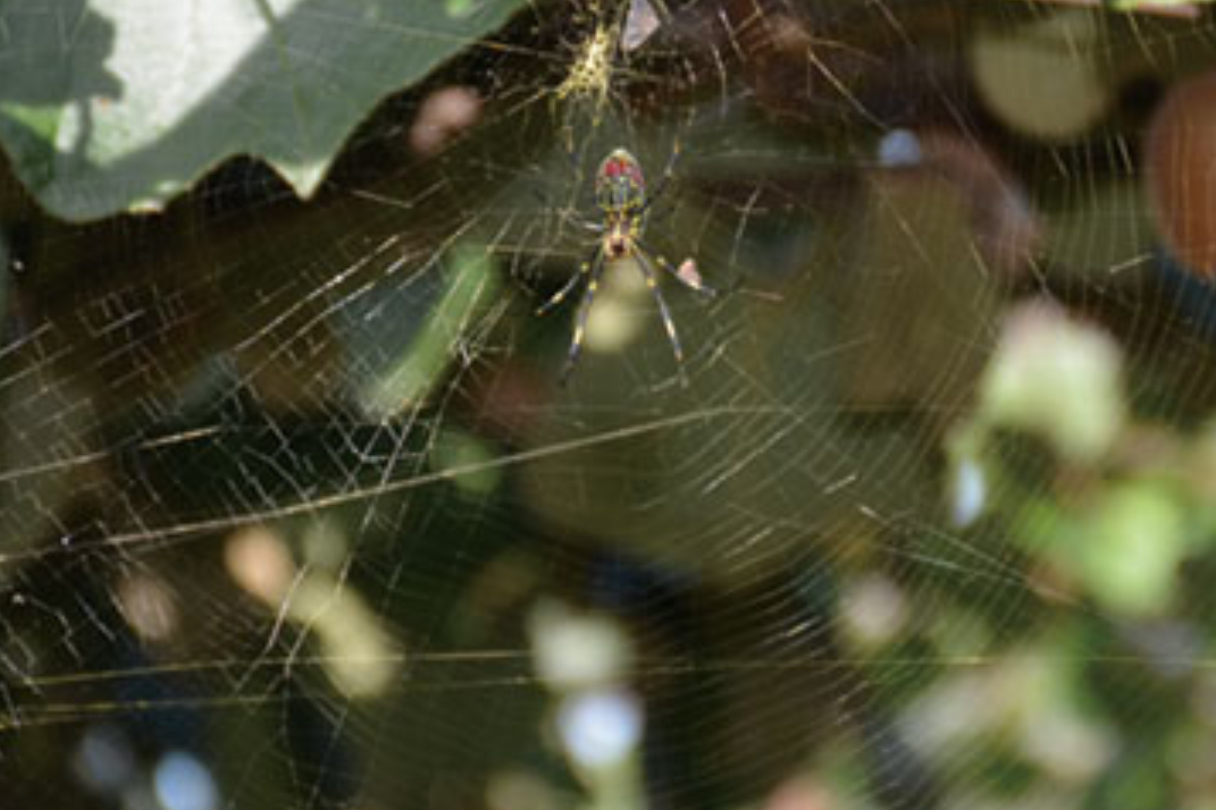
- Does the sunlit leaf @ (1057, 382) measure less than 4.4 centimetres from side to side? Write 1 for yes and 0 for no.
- 0
